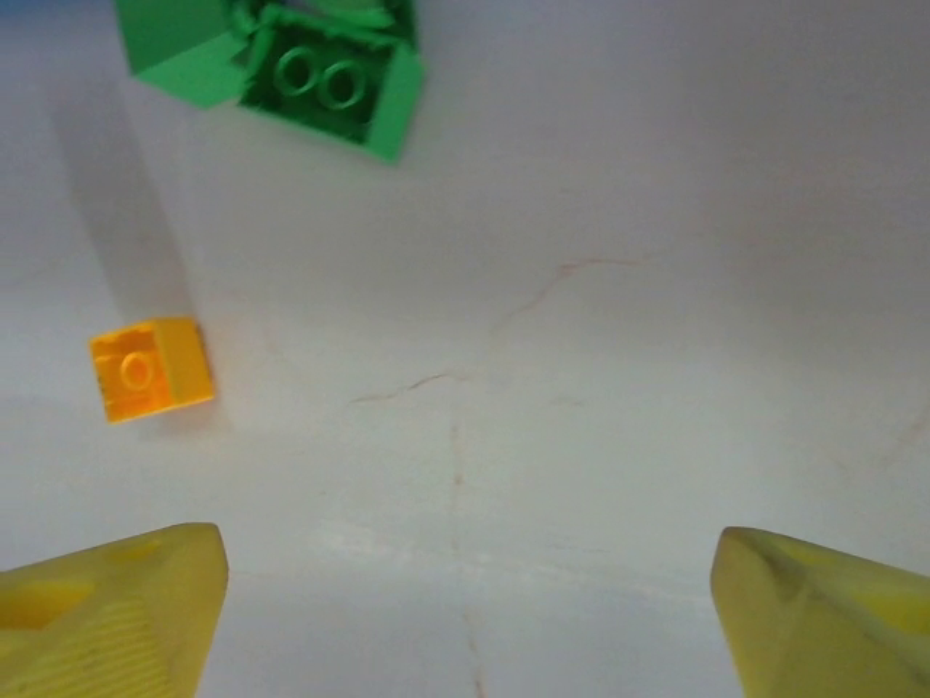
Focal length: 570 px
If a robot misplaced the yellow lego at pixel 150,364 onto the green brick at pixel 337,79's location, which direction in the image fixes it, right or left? left
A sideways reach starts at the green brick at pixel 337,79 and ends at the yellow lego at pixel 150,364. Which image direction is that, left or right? left
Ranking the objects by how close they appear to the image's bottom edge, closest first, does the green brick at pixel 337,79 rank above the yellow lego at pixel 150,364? no
